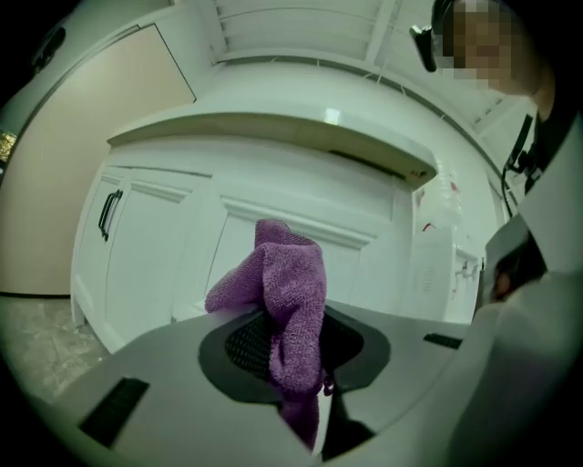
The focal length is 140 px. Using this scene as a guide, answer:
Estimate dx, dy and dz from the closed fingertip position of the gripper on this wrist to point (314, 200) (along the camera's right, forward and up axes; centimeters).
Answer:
(2.3, 7.3, 9.8)

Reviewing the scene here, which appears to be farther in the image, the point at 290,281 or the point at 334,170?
the point at 334,170

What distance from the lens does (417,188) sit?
0.21m

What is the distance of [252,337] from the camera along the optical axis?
0.07 m

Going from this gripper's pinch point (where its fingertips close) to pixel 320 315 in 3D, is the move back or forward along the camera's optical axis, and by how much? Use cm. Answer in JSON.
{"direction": "back", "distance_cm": 4.0}

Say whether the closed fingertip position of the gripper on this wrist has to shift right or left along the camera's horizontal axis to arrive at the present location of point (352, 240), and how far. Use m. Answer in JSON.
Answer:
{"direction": "right", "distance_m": 0.072}

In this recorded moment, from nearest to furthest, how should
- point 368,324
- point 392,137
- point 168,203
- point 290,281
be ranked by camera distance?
point 368,324
point 290,281
point 392,137
point 168,203

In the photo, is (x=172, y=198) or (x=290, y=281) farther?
(x=172, y=198)

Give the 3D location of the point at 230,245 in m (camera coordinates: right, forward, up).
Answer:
(-0.083, 0.174, -0.017)

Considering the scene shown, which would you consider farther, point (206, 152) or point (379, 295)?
point (206, 152)

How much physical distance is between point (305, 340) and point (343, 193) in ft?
0.63

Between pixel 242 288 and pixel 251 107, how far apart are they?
25.5 centimetres

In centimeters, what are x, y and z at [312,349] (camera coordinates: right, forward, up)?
(1.2, 6.4, -6.6)

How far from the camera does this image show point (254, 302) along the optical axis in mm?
83

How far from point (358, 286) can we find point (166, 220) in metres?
0.31

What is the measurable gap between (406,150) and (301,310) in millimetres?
256

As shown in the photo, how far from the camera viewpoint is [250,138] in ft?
0.71

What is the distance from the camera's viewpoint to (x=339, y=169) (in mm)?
206

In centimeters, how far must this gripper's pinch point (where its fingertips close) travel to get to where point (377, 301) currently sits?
13.0

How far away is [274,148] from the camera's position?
211mm

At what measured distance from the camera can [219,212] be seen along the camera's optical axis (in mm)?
179

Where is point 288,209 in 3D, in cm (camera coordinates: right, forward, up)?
(-0.5, 18.0, 3.1)

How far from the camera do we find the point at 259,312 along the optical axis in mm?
73

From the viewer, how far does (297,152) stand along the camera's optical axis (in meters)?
0.21

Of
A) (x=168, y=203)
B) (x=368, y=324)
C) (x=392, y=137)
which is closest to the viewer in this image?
(x=368, y=324)

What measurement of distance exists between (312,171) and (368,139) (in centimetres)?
9.8

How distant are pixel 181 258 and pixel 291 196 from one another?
0.18 metres
